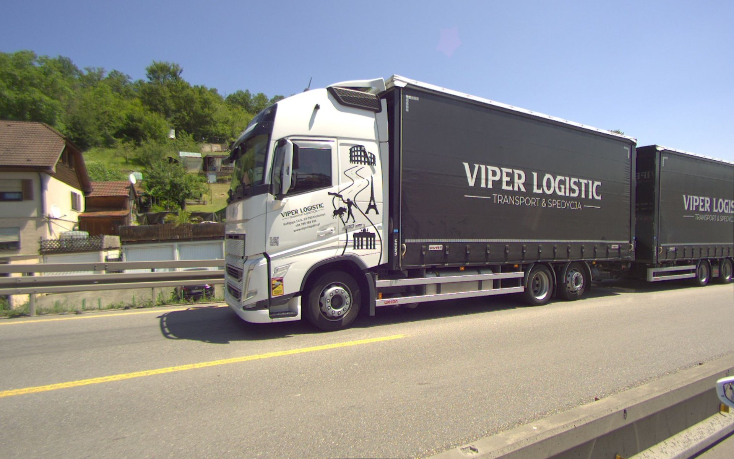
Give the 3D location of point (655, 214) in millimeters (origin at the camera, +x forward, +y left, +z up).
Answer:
(10886, -8244, 482)

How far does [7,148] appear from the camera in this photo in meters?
23.0

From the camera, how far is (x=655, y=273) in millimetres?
11024

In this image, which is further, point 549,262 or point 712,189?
point 712,189

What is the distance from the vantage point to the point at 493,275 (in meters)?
7.57

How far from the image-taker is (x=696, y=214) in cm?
1186

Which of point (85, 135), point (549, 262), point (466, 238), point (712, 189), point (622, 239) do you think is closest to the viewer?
point (466, 238)

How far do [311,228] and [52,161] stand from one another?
1023 inches

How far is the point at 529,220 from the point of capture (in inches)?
320

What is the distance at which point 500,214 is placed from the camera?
24.5 feet

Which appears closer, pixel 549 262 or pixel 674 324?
pixel 674 324

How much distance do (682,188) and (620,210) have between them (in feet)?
11.4

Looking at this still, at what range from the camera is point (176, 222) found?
24817 mm

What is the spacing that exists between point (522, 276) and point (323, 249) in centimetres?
457

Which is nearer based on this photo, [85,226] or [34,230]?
[34,230]

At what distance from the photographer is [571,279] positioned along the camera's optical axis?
897 centimetres

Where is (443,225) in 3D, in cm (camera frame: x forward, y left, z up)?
(668, -130, 11)

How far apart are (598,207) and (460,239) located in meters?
4.72

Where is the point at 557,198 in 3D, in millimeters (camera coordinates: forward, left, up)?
(8513, -4248, 728)

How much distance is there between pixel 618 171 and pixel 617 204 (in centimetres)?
81

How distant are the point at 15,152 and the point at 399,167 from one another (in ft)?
91.0

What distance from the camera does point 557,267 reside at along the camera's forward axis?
8.69 m

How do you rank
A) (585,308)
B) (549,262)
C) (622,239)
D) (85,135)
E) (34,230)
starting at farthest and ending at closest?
(85,135) > (34,230) > (622,239) > (549,262) > (585,308)
